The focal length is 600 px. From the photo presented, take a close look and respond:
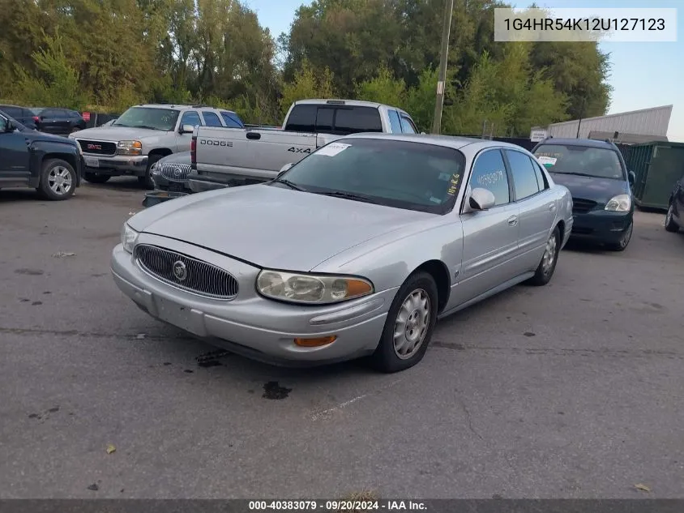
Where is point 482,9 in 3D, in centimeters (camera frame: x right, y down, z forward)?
(889, -1563, 3785)

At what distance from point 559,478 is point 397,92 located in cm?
2844

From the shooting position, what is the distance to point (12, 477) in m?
2.66

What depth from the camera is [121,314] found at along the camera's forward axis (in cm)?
478

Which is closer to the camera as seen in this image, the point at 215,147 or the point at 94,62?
the point at 215,147

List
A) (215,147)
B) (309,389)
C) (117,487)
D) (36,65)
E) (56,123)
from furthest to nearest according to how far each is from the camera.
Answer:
(36,65) > (56,123) > (215,147) > (309,389) > (117,487)

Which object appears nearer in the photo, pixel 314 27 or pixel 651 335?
pixel 651 335

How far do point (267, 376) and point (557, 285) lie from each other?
4231mm

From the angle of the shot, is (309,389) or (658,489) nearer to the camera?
(658,489)

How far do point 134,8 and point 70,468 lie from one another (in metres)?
42.5

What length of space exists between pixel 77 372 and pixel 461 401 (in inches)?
93.9

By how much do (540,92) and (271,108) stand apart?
15908 millimetres

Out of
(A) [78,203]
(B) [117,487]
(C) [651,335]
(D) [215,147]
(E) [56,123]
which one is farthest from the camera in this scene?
(E) [56,123]

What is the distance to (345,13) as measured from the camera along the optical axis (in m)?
41.3

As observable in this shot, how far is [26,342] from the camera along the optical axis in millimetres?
4104

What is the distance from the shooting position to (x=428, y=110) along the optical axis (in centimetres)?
2863

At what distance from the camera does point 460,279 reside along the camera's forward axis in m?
4.48

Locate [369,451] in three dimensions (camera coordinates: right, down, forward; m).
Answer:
(0.14, 1.00, 3.08)

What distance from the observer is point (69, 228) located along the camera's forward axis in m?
8.05

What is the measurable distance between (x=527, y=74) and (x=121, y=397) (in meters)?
38.0

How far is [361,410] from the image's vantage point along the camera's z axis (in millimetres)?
3490

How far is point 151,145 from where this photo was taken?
12.0 m

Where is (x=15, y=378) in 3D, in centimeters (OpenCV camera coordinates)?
(-195, 73, 357)
